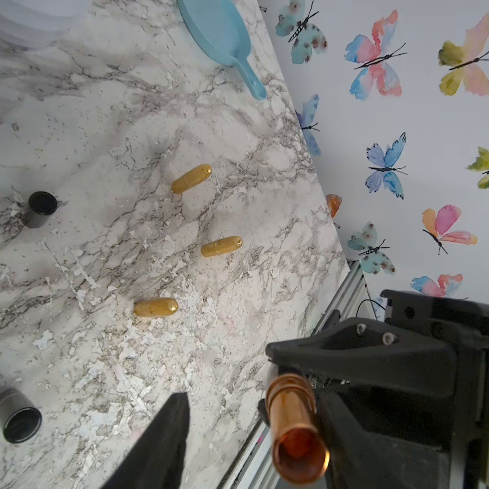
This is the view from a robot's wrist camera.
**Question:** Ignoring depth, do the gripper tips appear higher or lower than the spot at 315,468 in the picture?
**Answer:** Higher.

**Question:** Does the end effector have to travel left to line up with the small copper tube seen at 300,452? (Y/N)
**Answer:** N.

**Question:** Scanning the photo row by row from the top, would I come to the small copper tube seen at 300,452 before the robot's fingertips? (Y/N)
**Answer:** N.

